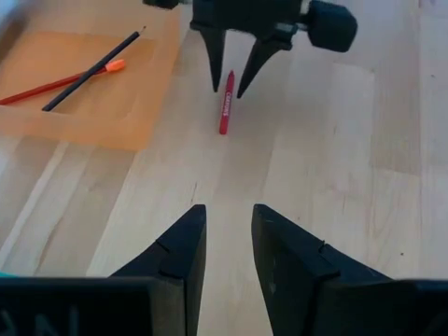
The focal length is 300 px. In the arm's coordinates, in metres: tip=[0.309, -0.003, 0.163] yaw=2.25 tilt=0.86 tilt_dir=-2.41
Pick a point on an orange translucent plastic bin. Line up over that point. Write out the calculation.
Orange translucent plastic bin: at (40, 103)
Where the gripper would land: (226, 291)
Error right in the image ≈ -0.220 m
Error up in the image ≈ 0.220 m
Image right, in the arm's axes = (cos(yaw), sin(yaw)) = (cos(2.25), sin(2.25)) = (-0.628, 0.778)
Image up, in the arm's axes = (-sin(yaw), cos(yaw)) = (-0.778, -0.628)
Move = error right × image right + error up × image up = -0.220 × (-0.628, 0.778) + 0.220 × (-0.778, -0.628) = (-0.033, -0.309) m
Target = tip + move = (0.309, -0.003) + (-0.033, -0.309) = (0.276, -0.312) m
Distance to move = √((-0.033)² + (-0.309)²) = 0.311 m
Lined up before the move (within 0.02 m)? 0.311 ≥ 0.02, so no
